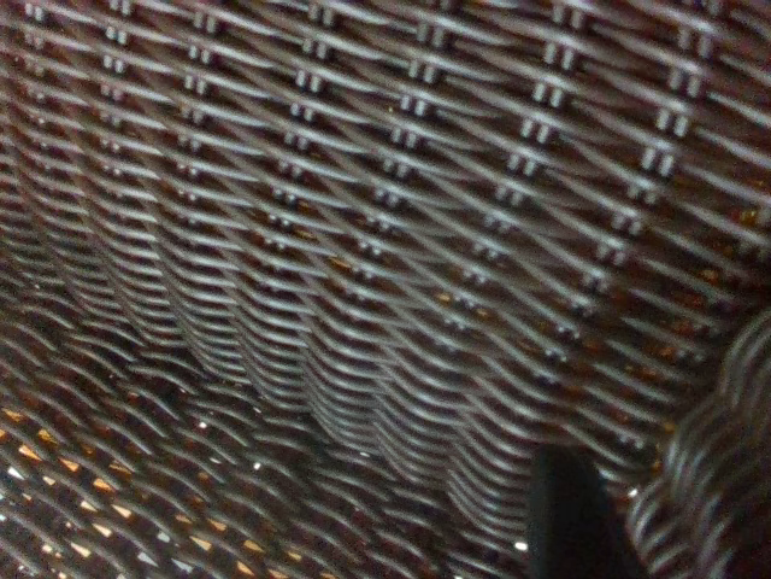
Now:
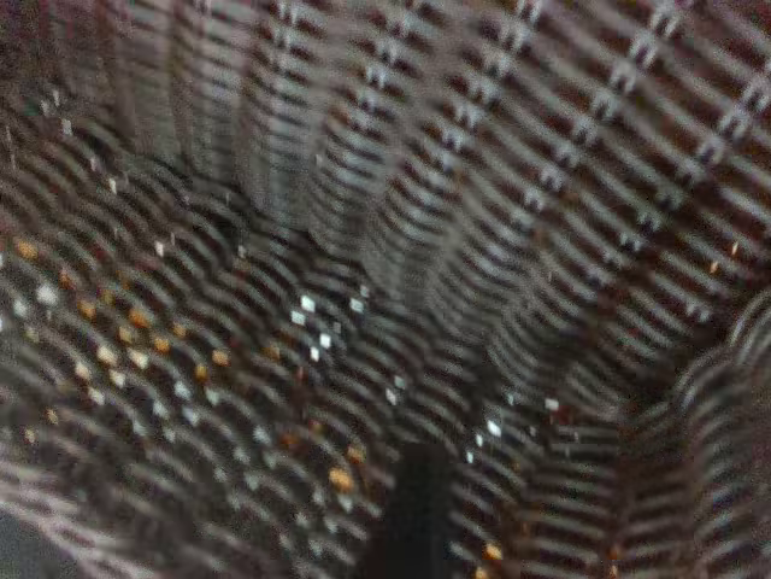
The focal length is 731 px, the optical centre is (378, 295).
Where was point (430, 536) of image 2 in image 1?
on the gripper
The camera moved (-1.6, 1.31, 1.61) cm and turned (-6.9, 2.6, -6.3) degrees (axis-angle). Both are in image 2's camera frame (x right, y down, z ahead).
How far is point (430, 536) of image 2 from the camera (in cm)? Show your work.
Same point in image 1: it moves with the camera, so can't triangulate
Depth by eye: about 9.5 cm
